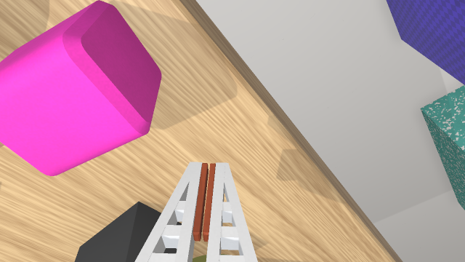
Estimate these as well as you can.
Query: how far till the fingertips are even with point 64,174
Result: 3.1 centimetres
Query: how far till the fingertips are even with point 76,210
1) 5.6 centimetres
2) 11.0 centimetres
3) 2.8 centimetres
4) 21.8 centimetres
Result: 3) 2.8 centimetres
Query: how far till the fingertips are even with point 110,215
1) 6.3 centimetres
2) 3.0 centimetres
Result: 2) 3.0 centimetres
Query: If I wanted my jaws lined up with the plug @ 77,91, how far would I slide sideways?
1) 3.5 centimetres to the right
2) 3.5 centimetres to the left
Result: 2) 3.5 centimetres to the left
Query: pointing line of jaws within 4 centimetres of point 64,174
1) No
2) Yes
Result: 1) No
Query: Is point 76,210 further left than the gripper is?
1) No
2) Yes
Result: 2) Yes
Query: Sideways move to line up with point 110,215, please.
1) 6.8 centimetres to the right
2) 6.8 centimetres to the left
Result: 2) 6.8 centimetres to the left
